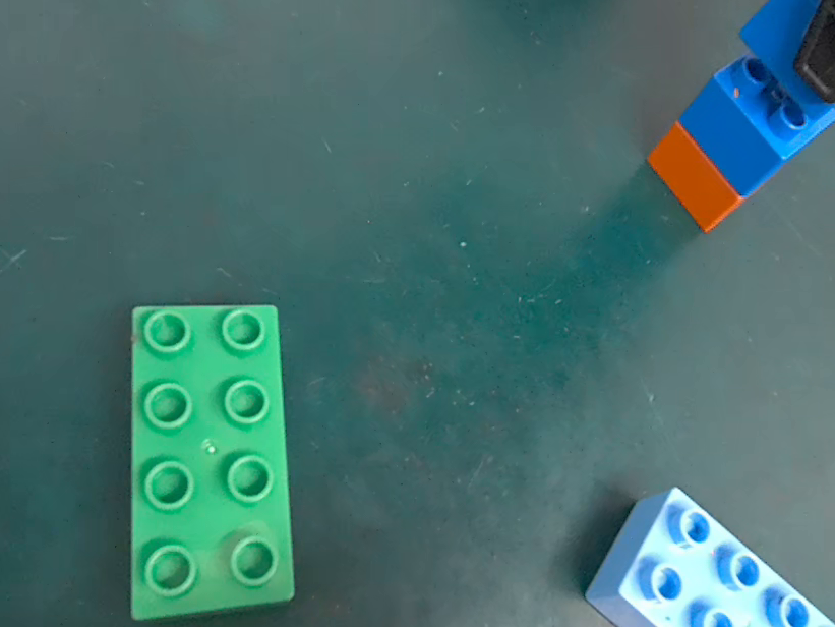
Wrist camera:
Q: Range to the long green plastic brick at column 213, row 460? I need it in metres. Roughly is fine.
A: 0.15 m, roughly.
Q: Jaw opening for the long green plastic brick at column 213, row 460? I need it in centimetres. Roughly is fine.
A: Roughly 3 cm.
